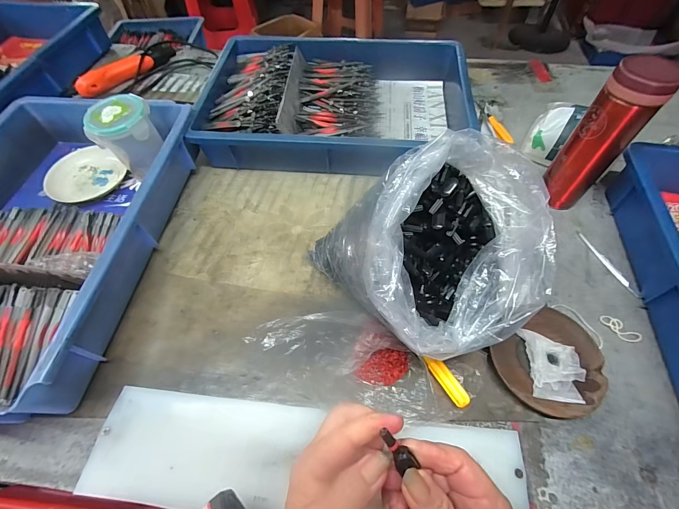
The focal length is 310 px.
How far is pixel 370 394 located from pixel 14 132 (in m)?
0.632

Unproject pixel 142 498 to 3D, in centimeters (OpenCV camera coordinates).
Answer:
(-17.8, 22.0, 28.0)

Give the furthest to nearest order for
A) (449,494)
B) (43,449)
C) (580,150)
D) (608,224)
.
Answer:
(608,224) → (580,150) → (43,449) → (449,494)

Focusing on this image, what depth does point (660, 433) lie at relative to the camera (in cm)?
31.1

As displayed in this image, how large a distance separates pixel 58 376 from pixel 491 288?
41.2 centimetres

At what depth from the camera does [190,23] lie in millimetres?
1046

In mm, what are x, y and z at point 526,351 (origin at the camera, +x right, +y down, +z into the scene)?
(205, 106, 343)

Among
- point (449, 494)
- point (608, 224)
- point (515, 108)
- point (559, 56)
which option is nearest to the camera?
point (449, 494)

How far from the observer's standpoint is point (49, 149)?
516 mm

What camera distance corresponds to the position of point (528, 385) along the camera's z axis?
325 millimetres

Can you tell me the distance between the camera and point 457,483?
0.197 metres

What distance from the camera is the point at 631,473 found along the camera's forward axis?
290 millimetres

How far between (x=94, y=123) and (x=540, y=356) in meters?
0.605

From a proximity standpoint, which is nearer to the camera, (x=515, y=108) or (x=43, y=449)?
(x=43, y=449)

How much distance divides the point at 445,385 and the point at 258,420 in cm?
19.1

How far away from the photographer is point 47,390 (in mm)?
279

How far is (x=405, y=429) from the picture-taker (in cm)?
29.8

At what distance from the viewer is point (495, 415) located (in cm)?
32.0

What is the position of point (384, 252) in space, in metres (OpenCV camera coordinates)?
(0.038, -0.001, 0.264)

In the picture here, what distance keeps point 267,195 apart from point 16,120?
15.41 inches

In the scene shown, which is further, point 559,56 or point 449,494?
point 559,56

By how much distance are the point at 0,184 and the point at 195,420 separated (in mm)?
462

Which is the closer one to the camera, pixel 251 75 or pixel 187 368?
pixel 187 368
